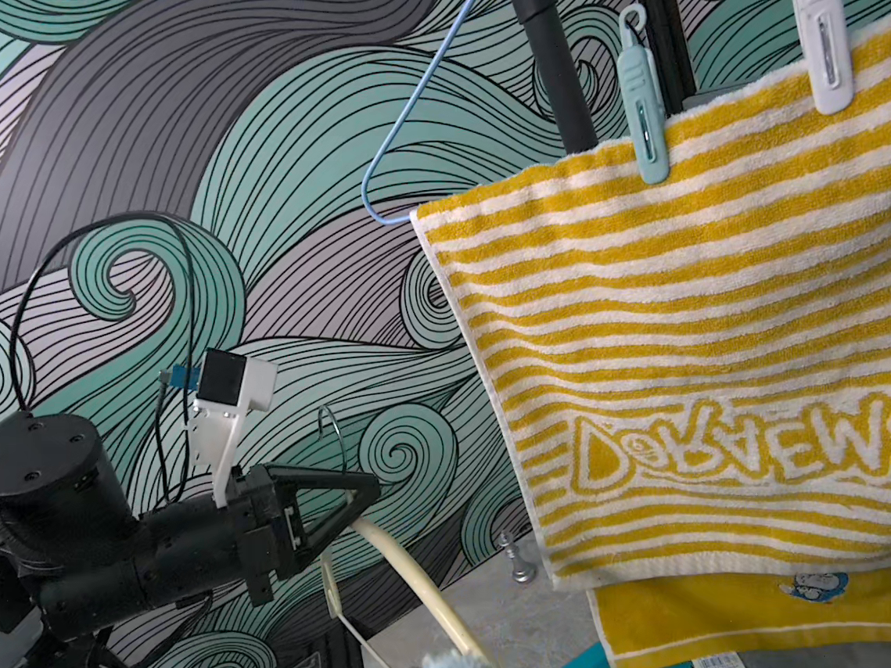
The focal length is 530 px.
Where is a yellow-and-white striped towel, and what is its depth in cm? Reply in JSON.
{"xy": [820, 357], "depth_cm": 28.5}
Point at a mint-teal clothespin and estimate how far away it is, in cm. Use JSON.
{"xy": [633, 64], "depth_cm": 24.4}
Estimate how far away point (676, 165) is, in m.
0.260
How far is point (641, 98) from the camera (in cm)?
25.1
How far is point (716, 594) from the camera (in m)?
0.426
